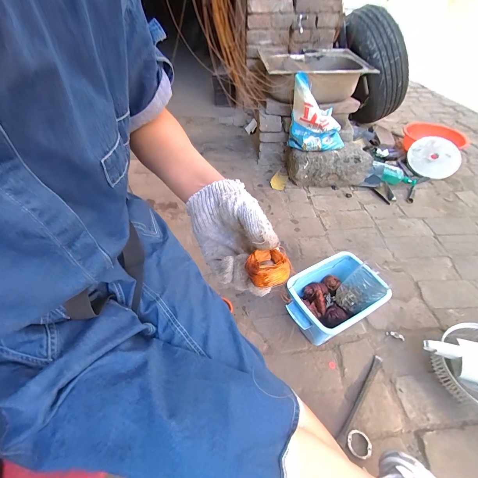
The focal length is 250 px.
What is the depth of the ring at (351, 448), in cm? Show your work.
Opposite edges: (358, 430), (359, 459)
Actual size ~ 6.9 cm
Apparent size = sqrt((359 - 358)**2 + (459 - 430)**2) = 29 px
Distance = focal length * actual size / apparent size = 250 * 6.9 / 29 = 59.5 cm
